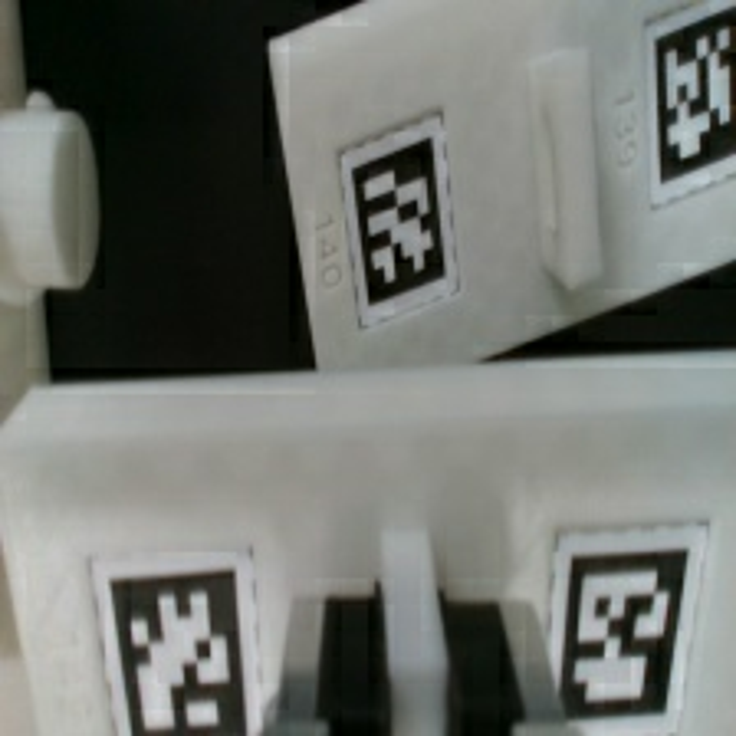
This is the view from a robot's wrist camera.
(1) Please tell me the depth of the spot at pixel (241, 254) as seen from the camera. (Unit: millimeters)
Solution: Roughly 139 mm.
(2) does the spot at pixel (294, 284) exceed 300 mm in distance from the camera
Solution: no
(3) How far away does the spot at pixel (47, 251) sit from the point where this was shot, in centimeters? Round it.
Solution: The spot at pixel (47, 251) sits about 10 cm away.
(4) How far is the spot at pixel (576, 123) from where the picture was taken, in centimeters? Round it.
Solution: The camera is 11 cm from the spot at pixel (576, 123).
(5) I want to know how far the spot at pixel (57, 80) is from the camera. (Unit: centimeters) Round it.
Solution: It's about 13 cm away.
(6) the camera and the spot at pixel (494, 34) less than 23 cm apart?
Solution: yes
